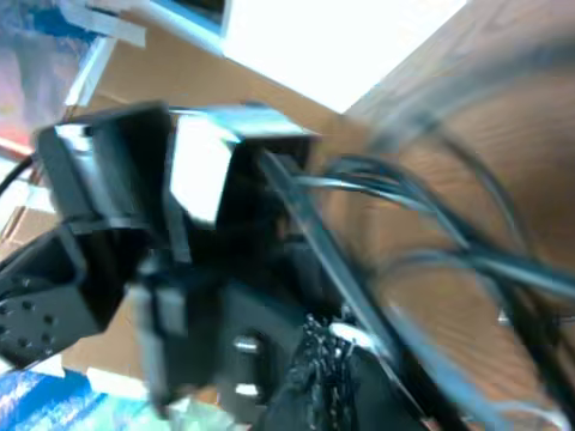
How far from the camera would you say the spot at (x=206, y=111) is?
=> 140 mm
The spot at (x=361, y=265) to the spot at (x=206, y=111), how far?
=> 470 mm
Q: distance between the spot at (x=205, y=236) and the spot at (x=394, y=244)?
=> 386 mm
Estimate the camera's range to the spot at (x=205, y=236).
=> 159 mm
